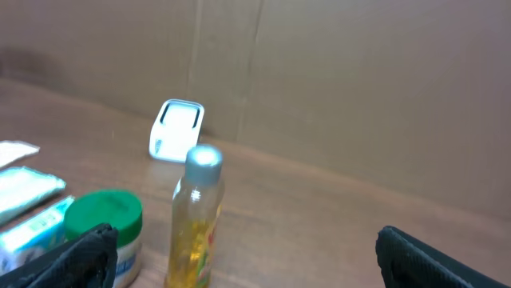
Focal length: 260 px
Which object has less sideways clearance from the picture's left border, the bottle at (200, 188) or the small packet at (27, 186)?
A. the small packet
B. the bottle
A
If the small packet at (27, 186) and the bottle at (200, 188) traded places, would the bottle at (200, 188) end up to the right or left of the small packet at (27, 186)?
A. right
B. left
B
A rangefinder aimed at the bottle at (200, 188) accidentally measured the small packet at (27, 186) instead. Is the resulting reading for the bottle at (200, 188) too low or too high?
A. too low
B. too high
B
